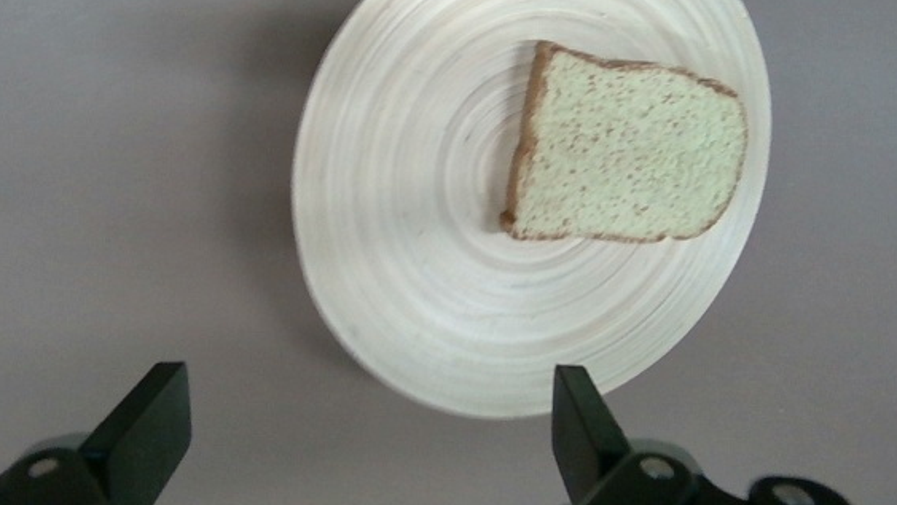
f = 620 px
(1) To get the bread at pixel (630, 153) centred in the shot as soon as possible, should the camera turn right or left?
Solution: right
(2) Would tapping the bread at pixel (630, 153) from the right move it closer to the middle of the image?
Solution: yes
